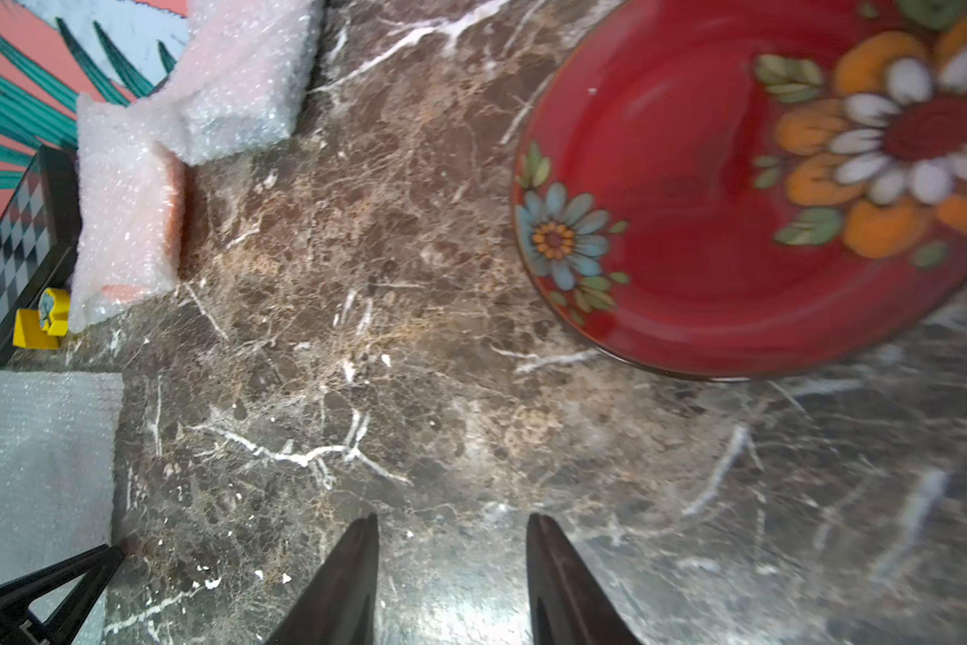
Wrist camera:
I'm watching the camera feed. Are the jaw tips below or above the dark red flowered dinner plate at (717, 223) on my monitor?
The jaw tips appear below the dark red flowered dinner plate at (717, 223) in the photo.
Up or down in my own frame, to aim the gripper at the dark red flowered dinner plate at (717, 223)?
The gripper should go up.
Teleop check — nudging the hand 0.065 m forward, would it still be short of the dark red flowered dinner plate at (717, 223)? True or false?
True.
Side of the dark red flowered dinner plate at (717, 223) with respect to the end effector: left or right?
Pretty sure it's right.
